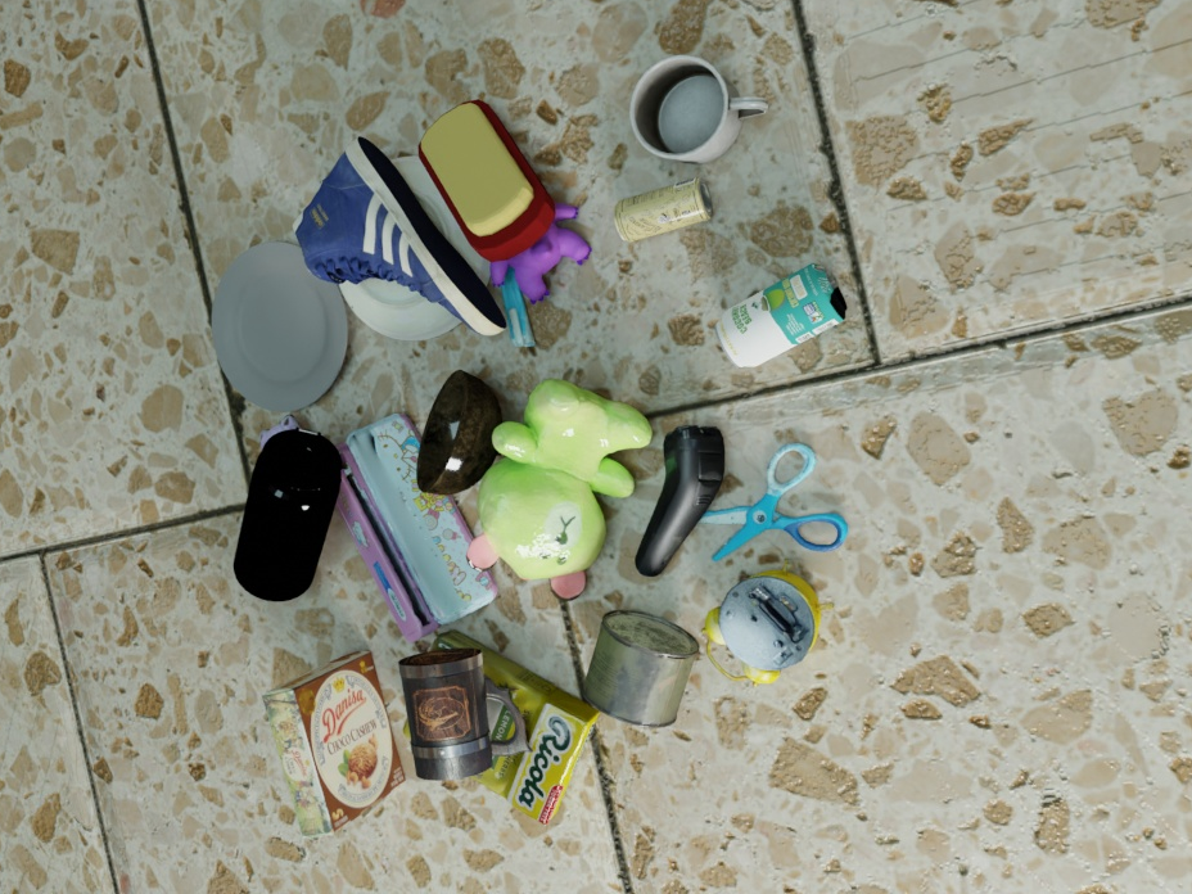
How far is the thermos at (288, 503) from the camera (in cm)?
117.3
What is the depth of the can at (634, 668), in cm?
106.6
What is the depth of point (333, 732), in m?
1.167
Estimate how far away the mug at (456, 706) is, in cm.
111.6
